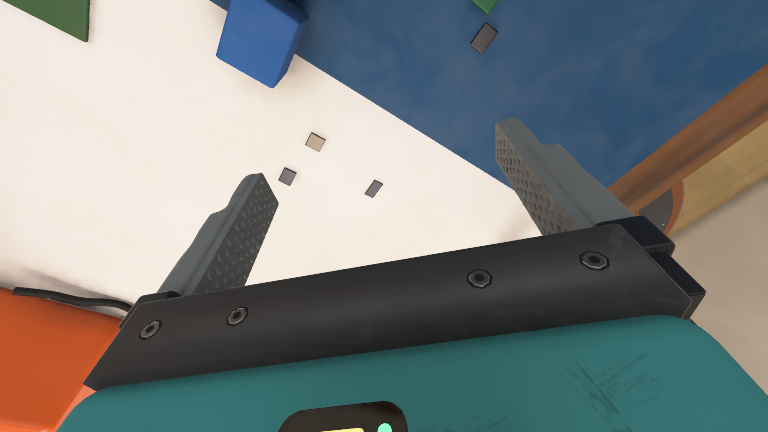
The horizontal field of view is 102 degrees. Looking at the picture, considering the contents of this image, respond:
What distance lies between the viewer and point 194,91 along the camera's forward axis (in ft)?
1.047

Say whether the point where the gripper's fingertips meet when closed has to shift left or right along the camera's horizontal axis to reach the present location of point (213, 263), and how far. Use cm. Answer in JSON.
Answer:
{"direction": "left", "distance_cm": 5.5}

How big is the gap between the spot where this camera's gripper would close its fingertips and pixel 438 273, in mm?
96

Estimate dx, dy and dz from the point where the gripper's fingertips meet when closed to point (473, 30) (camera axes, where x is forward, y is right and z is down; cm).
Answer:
(13.9, 8.6, -14.9)

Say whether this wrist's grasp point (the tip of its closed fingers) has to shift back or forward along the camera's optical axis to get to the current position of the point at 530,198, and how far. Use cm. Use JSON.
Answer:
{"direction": "back", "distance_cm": 4.0}

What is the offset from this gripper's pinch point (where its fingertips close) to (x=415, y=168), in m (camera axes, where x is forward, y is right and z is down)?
(0.230, 0.041, -0.034)

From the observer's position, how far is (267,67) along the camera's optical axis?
0.853 ft

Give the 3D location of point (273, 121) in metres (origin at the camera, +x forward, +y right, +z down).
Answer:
(0.340, -0.121, -0.104)

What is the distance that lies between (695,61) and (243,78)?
1.485 feet

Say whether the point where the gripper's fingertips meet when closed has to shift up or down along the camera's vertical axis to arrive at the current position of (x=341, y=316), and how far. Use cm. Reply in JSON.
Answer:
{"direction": "down", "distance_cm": 4.4}

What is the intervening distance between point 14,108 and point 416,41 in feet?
1.390

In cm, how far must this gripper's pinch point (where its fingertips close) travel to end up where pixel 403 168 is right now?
23.4

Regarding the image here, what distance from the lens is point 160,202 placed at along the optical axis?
0.405m

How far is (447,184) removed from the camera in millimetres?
396

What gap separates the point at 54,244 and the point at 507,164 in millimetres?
619

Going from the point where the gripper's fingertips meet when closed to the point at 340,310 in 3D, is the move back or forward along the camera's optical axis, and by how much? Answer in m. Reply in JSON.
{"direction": "back", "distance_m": 0.090}

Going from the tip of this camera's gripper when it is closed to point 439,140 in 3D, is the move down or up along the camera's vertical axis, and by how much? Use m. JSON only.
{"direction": "up", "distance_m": 0.063}

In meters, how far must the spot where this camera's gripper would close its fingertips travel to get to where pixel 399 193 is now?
0.254

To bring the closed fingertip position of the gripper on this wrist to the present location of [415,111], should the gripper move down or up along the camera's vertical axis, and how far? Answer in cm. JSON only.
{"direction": "up", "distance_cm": 8.9}

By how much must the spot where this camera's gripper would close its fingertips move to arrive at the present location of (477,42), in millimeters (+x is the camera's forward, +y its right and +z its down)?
(142, 91, -140)
